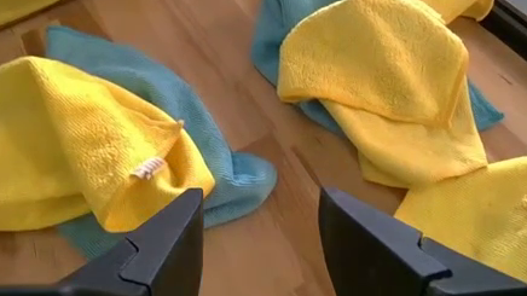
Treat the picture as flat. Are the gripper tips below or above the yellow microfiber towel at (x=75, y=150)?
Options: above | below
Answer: below
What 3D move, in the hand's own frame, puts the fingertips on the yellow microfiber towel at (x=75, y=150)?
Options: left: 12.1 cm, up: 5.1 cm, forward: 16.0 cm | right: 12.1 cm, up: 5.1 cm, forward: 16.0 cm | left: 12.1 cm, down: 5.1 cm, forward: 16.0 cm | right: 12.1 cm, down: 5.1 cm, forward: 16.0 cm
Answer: left: 12.1 cm, down: 5.1 cm, forward: 16.0 cm
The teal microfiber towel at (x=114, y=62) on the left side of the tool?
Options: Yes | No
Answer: Yes
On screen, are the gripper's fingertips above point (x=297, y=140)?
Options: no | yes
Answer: no
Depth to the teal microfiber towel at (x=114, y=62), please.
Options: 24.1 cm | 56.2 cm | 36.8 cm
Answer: 36.8 cm
